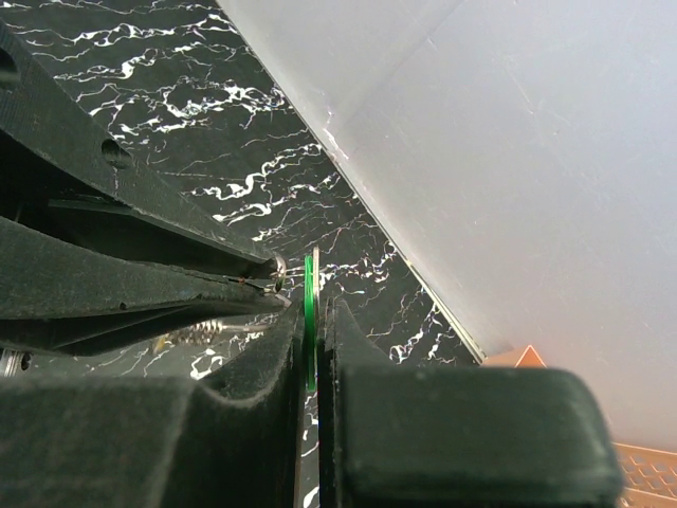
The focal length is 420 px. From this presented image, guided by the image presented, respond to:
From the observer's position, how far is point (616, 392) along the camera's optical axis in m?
0.610

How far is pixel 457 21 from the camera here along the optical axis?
543 millimetres

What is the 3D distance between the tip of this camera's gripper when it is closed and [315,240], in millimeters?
467

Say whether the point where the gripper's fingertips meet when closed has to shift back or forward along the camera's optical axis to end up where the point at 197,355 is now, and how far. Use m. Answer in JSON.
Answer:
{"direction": "forward", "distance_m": 0.304}

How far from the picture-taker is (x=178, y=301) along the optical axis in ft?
0.414

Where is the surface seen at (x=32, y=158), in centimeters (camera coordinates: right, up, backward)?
(-7.1, 2.3, -9.5)

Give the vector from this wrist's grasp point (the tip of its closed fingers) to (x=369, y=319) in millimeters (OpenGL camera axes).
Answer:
(52, -72, -458)

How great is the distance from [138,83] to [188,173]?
0.149 meters

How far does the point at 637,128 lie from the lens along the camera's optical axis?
0.473 meters

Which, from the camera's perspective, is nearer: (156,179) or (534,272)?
(156,179)

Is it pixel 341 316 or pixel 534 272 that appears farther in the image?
pixel 534 272

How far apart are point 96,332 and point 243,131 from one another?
21.30 inches

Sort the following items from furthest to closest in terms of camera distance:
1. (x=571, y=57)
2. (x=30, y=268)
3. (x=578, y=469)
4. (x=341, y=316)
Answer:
(x=571, y=57) → (x=341, y=316) → (x=30, y=268) → (x=578, y=469)

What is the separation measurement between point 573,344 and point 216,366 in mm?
516

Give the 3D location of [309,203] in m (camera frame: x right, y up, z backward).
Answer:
(-0.046, 0.083, -0.639)

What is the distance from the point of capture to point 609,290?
0.560m

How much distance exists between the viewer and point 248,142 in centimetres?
62.4

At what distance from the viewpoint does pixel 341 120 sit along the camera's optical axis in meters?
0.704

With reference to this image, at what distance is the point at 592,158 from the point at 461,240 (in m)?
0.215

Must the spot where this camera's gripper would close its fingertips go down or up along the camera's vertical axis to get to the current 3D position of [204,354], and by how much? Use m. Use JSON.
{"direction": "down", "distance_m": 0.089}

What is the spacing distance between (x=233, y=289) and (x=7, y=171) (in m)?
0.070

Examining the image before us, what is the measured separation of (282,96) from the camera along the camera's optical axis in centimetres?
71.0

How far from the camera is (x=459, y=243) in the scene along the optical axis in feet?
2.190

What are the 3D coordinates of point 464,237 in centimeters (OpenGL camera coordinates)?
(19.9, 3.2, -65.9)

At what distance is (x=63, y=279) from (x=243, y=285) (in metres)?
0.062

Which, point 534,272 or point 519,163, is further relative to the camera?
point 534,272

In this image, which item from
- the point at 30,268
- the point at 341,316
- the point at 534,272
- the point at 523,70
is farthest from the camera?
the point at 534,272
